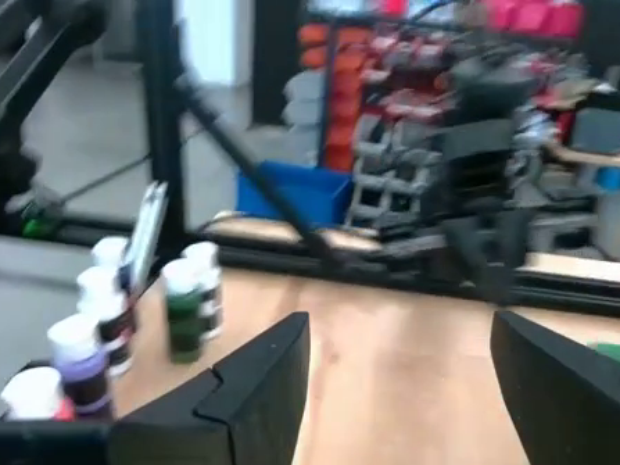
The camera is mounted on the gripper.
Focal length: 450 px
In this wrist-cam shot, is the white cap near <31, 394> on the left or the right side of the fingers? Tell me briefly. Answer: Left, I think.
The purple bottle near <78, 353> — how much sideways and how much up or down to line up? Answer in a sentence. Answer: I'd say 201 mm left and 118 mm down.
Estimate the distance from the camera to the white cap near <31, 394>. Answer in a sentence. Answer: I'd say 256 mm.
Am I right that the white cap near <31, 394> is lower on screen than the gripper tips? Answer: Yes.
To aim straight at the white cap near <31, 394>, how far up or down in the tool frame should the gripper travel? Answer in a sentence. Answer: You need 111 mm down.
